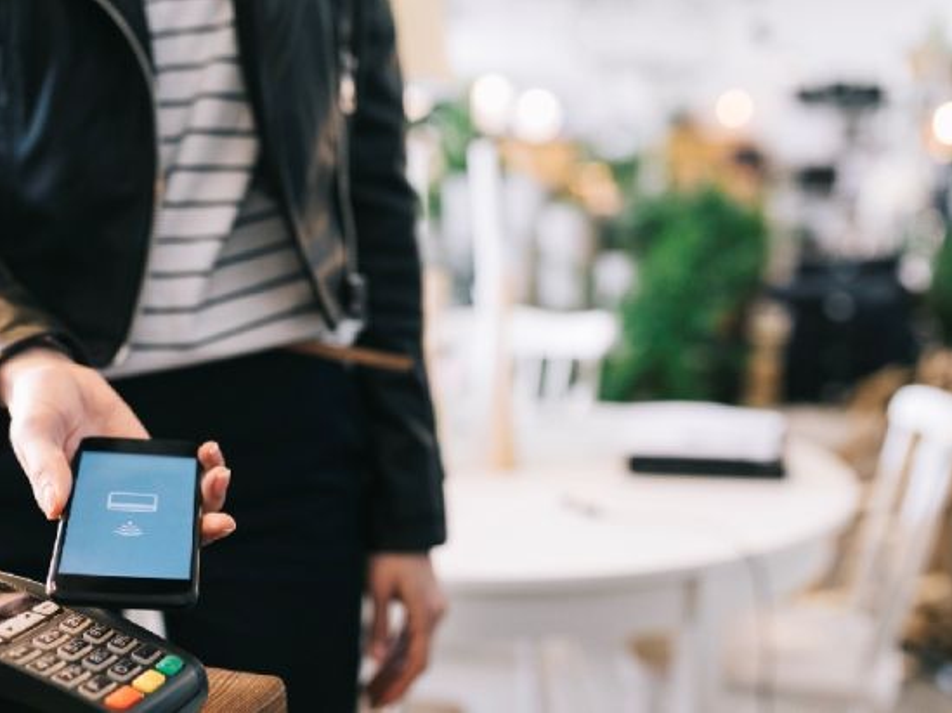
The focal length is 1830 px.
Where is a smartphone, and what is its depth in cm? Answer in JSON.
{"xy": [130, 526], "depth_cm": 89.5}
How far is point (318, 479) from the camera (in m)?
1.271
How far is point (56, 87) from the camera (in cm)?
114.2
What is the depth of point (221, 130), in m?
1.237
